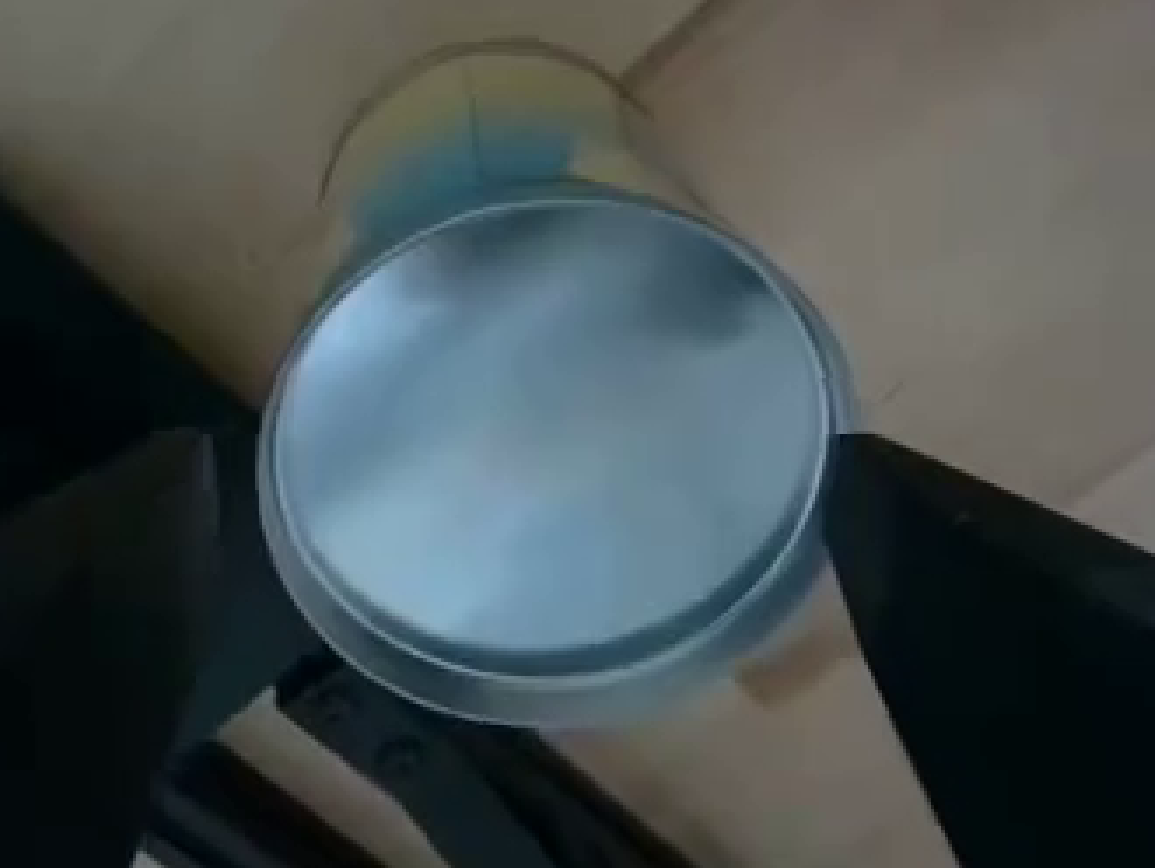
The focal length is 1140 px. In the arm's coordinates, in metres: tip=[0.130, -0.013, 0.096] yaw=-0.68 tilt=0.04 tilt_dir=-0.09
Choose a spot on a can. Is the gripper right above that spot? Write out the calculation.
Can: at (554, 418)
Going straight down, the gripper lands at: (515, 390)
Gap right in the picture ≈ 0.005 m
Gap up in the picture ≈ -0.004 m
Picture right, in the arm's axes = (cos(yaw), sin(yaw)) = (cos(-0.68), sin(-0.68)) = (0.778, -0.629)
Picture up, in the arm's axes = (-sin(yaw), cos(yaw)) = (0.629, 0.778)
Move = gap right × picture right + gap up × picture up = 0.005 × (0.778, -0.629) + (-0.004) × (0.629, 0.778) = (0.001, -0.006) m
Target = tip + move = (0.130, -0.013) + (0.001, -0.006) = (0.131, -0.019) m
Distance to move = √(0.001² + (-0.006)²) = 0.006 m
Lined up (within 0.02 m)? 0.006 < 0.02, so yes
